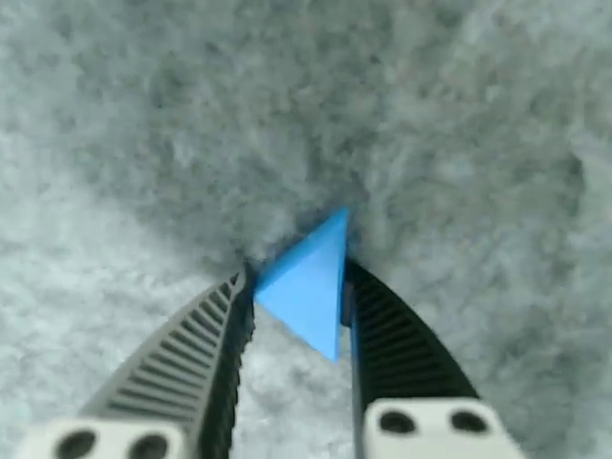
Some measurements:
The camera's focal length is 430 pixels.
### What's the distance to the surface at (x=410, y=391) from the camera position, in centimetres?
8.2

### Please report the distance between the lens and the surface at (x=418, y=232). Report lengths in centimetres.
9.8

### Which one is more distant from the lens: the surface at (x=216, y=311) or the surface at (x=580, y=56)?
surface at (x=216, y=311)

### Depth to the surface at (x=455, y=16), please. Report lengths in centimetres.
7.4

